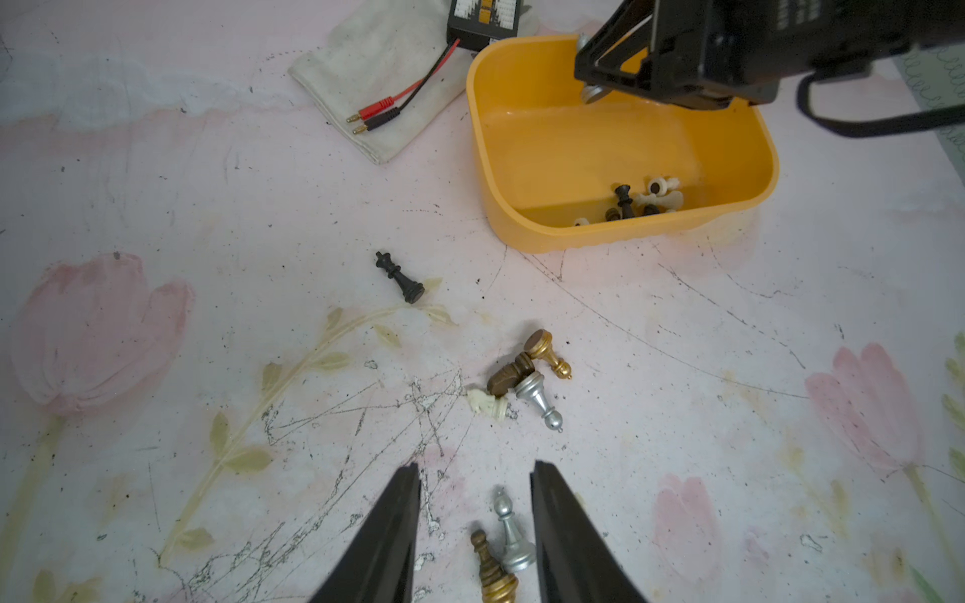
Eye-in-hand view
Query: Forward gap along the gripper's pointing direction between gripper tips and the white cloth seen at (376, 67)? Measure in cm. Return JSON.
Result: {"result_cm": 30.3}
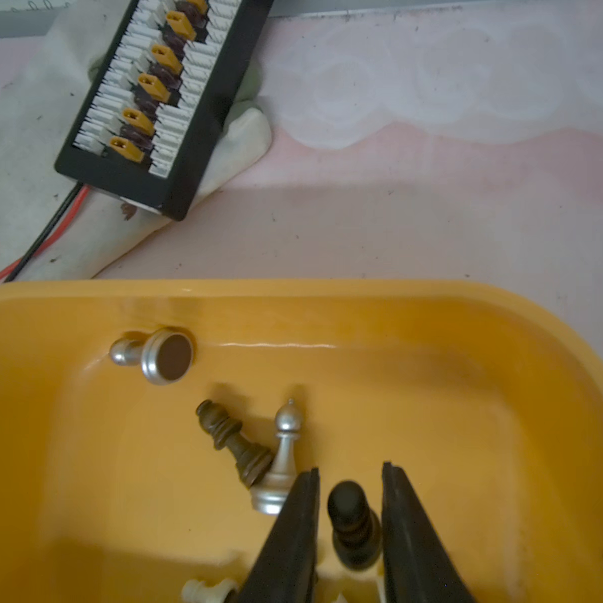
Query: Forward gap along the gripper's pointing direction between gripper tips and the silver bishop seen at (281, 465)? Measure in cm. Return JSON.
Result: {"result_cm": 3.6}
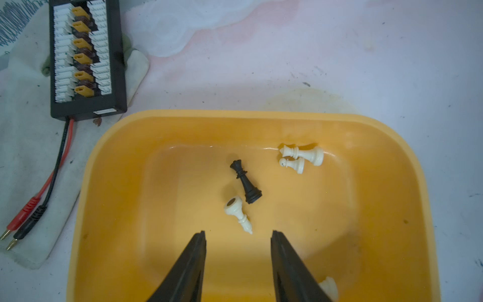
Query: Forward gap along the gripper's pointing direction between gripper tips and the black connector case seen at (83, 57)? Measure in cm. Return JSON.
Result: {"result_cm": 13.1}
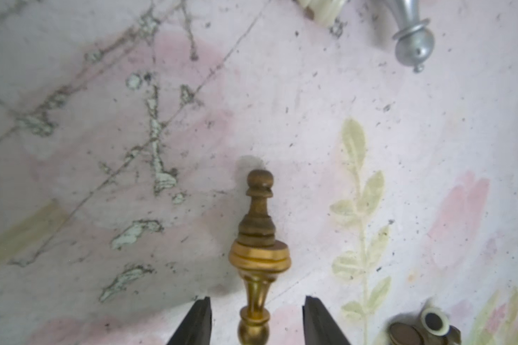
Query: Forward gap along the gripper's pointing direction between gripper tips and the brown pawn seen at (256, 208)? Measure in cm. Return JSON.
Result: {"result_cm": 2.0}
